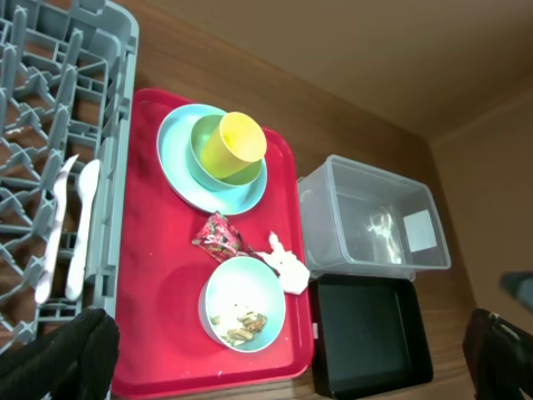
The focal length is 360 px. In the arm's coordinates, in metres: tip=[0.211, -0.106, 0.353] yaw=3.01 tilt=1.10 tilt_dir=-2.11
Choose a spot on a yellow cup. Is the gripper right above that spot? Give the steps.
Yellow cup: pixel (235, 149)
Where the gripper would land: (57, 375)
Error right in the picture ≈ 0.118 m
Error up in the picture ≈ 0.273 m
Picture right, in the arm's axes = (cos(yaw), sin(yaw)) = (cos(3.01), sin(3.01)) = (-0.991, 0.131)
Picture up, in the arm's axes = (-sin(yaw), cos(yaw)) = (-0.131, -0.991)
Move = error right · picture right + error up · picture up = 0.118 · (-0.991, 0.131) + 0.273 · (-0.131, -0.991) = (-0.153, -0.255) m
Target = tip + move = (0.211, -0.106) + (-0.153, -0.255) = (0.058, -0.361) m
Distance to move = √((-0.153)² + (-0.255)²) = 0.297 m
Lined up (within 0.02 m)? 0.297 ≥ 0.02, so no
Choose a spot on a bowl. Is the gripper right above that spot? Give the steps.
Bowl: pixel (241, 286)
Where the gripper would land: (57, 375)
Error right in the picture ≈ 0.191 m
Error up in the picture ≈ 0.119 m
Picture right, in the arm's axes = (cos(yaw), sin(yaw)) = (cos(3.01), sin(3.01)) = (-0.991, 0.131)
Picture up, in the arm's axes = (-sin(yaw), cos(yaw)) = (-0.131, -0.991)
Move = error right · picture right + error up · picture up = 0.191 · (-0.991, 0.131) + 0.119 · (-0.131, -0.991) = (-0.205, -0.093) m
Target = tip + move = (0.211, -0.106) + (-0.205, -0.093) = (0.006, -0.199) m
Distance to move = √((-0.205)² + (-0.093)²) = 0.225 m
Lined up (within 0.02 m)? 0.225 ≥ 0.02, so no
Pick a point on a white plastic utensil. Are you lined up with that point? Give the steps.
White plastic utensil: pixel (87, 180)
Where the gripper would land: (57, 375)
Error right in the picture ≈ -0.030 m, ignoring height (the point only appears right of the landing spot because of the viewpoint)
Error up in the picture ≈ 0.191 m
Picture right, in the arm's axes = (cos(yaw), sin(yaw)) = (cos(3.01), sin(3.01)) = (-0.991, 0.131)
Picture up, in the arm's axes = (-sin(yaw), cos(yaw)) = (-0.131, -0.991)
Move = error right · picture right + error up · picture up = -0.030 · (-0.991, 0.131) + 0.191 · (-0.131, -0.991) = (0.005, -0.193) m
Target = tip + move = (0.211, -0.106) + (0.005, -0.193) = (0.216, -0.299) m
Distance to move = √(0.005² + (-0.193)²) = 0.193 m
Lined up (within 0.02 m)? 0.193 ≥ 0.02, so no
